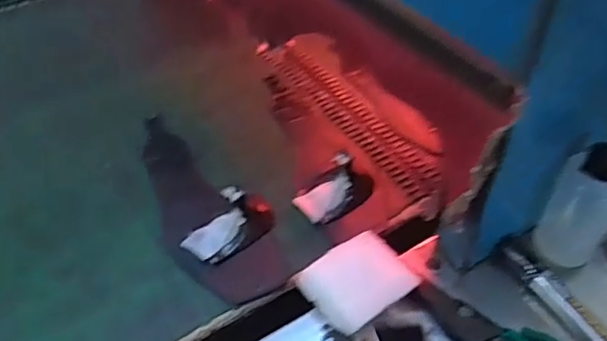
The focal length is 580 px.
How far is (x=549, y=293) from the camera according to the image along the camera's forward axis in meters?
0.43

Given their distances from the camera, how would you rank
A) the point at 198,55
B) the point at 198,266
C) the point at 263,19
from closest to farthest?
the point at 198,266 → the point at 263,19 → the point at 198,55

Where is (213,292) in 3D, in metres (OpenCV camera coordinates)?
(-0.074, 0.100, 0.475)

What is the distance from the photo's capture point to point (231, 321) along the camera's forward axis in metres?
0.46

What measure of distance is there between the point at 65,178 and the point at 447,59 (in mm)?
380

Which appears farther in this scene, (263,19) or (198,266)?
(263,19)

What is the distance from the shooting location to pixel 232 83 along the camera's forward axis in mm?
641

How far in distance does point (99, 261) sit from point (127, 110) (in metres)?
0.19

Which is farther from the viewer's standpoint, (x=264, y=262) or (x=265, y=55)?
(x=265, y=55)

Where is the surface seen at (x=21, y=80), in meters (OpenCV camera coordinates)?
(-0.329, -0.105, 0.676)

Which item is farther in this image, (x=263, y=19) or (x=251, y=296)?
(x=263, y=19)

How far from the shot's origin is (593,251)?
0.48m

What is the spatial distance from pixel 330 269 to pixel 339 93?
10.43 inches

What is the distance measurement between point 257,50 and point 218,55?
0.05 metres

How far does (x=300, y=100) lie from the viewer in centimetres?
63.8

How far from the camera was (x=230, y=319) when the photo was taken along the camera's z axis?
1.513 ft

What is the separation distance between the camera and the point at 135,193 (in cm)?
54.2

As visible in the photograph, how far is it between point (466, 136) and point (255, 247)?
0.702 ft

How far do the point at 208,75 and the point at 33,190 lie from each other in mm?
219

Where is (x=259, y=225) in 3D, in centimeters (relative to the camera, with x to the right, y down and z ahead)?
(-3.8, 4.8, 50.9)

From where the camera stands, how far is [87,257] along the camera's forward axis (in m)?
0.50

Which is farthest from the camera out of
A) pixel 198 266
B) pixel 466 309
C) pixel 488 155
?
pixel 198 266

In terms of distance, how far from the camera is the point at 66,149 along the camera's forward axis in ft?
1.93
